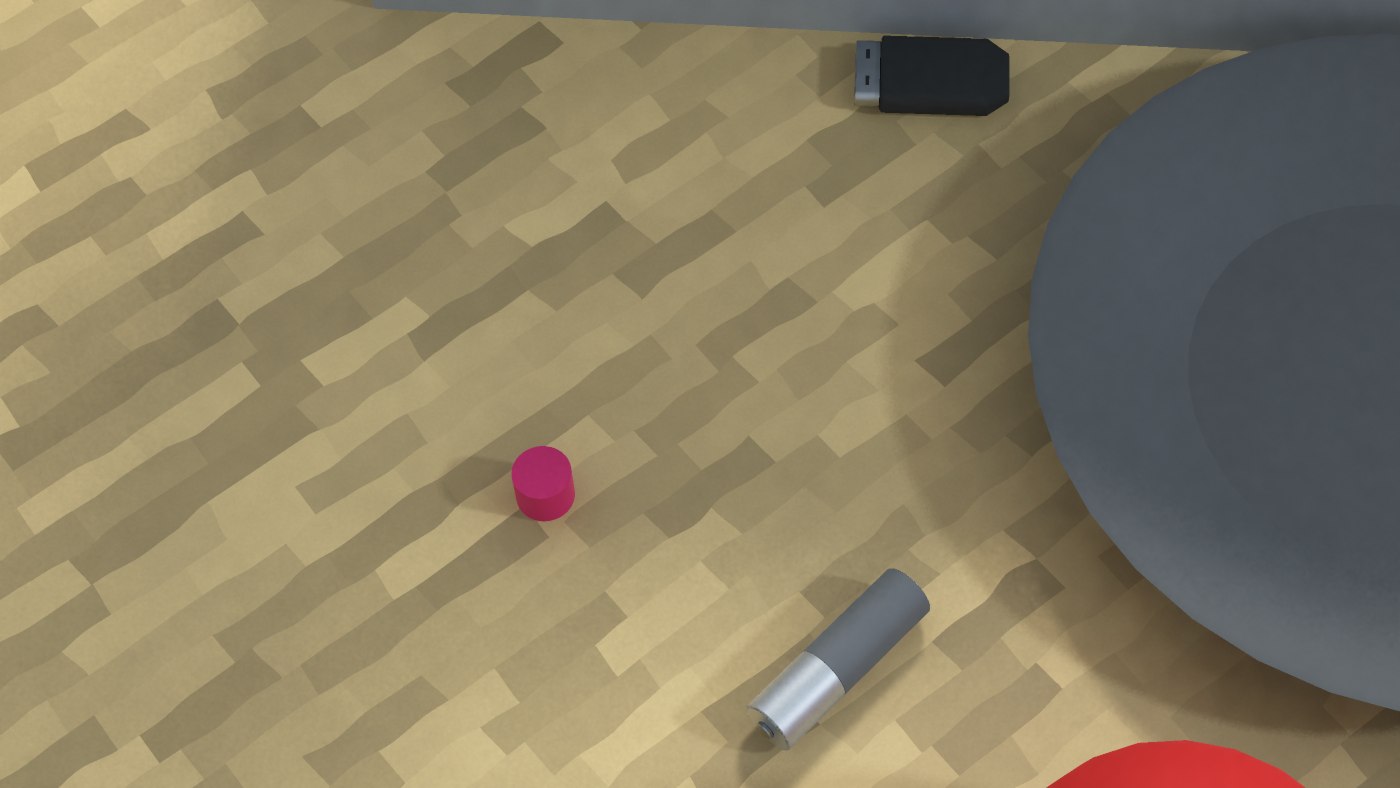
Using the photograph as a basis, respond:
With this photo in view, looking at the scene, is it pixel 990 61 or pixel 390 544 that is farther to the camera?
pixel 990 61

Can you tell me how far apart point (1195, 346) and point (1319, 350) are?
0.104 ft

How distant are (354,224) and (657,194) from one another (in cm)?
8.3

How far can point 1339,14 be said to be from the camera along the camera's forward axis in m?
0.611

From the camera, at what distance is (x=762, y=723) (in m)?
0.517

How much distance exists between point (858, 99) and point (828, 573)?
0.144m

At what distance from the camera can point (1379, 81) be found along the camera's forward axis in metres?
0.598

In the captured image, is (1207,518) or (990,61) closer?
(1207,518)

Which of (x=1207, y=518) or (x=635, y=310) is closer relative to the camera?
(x=1207, y=518)

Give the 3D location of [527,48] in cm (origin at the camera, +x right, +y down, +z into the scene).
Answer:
(-4.9, -9.9, 63.4)

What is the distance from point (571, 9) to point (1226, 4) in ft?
0.605

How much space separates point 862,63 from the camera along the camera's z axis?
619 millimetres

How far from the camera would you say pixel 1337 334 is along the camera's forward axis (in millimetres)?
574

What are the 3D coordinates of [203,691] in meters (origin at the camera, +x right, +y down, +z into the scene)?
(-0.120, 0.072, 0.535)

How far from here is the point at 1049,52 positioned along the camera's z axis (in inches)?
24.75

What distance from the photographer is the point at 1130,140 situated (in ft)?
1.918

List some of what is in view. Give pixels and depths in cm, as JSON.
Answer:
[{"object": "battery", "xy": [838, 659], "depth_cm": 52.0}]

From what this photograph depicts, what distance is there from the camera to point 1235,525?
54.3cm
